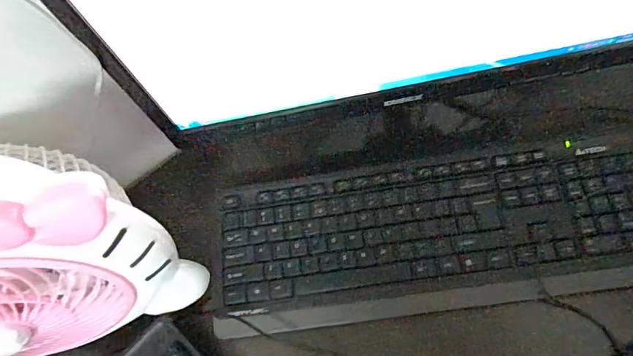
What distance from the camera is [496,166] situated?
438mm

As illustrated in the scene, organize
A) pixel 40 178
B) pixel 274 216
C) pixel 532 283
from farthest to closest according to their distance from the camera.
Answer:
pixel 274 216, pixel 532 283, pixel 40 178

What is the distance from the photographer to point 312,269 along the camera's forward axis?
0.448 meters

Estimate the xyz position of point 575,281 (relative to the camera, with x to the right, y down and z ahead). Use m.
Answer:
(0.247, 0.099, 0.397)

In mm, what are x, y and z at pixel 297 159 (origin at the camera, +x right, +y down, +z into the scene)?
(-19, -20, 480)

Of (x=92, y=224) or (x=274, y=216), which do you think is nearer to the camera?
(x=92, y=224)

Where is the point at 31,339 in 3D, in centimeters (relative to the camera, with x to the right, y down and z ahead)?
(-22.7, 13.0, 36.8)

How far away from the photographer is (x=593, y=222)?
0.407 metres

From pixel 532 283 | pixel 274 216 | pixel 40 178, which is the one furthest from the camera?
pixel 274 216

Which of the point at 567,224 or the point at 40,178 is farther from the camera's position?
the point at 567,224

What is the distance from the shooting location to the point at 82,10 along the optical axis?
31.6 cm

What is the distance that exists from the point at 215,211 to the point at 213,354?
144 millimetres

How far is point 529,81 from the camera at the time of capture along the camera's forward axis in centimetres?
43.4

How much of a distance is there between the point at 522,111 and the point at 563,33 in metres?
0.081

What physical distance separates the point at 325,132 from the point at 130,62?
7.86 inches

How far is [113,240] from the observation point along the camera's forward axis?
0.333 m

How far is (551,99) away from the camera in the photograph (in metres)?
0.432

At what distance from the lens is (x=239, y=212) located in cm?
47.8

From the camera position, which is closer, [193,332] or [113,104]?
[193,332]

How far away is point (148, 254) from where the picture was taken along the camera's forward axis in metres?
0.367

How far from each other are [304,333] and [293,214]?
0.121 meters

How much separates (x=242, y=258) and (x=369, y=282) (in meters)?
0.134

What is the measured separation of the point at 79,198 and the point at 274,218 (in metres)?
0.210
